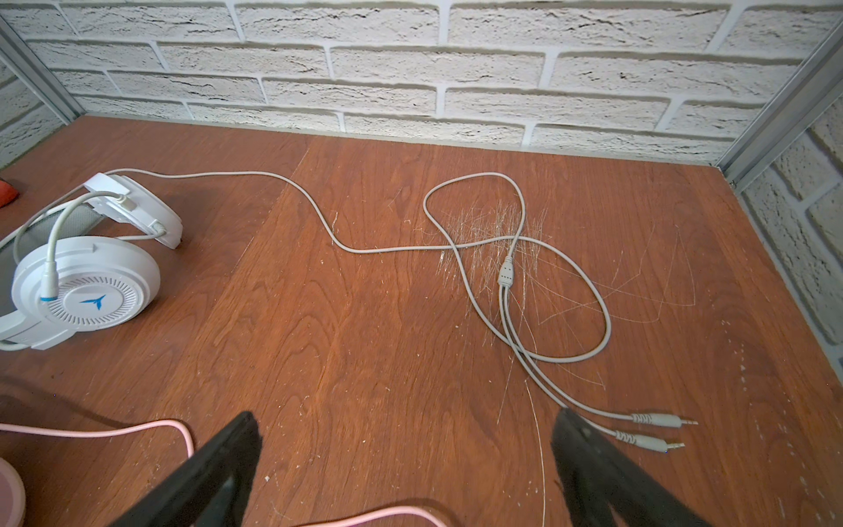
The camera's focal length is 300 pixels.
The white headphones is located 33.5 cm from the end effector's fingertips.
